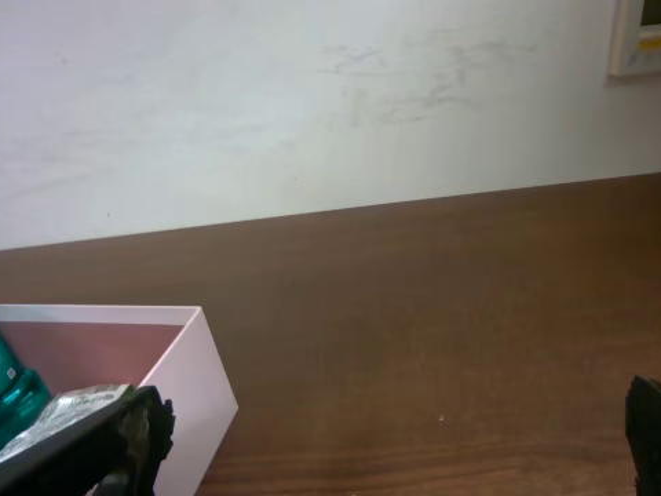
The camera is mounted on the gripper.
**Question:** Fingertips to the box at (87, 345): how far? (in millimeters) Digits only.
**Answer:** 314

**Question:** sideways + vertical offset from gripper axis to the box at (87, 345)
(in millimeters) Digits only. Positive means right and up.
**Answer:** [-214, -128]

